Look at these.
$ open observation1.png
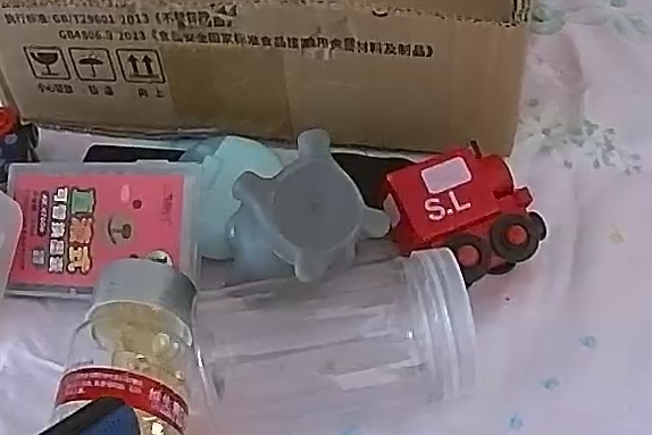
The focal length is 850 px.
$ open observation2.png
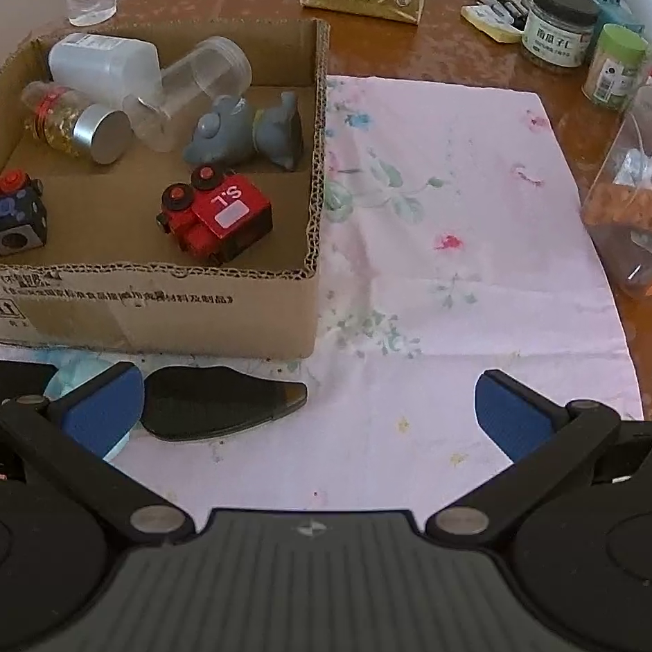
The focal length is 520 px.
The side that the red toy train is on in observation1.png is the right.
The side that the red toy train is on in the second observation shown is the left.
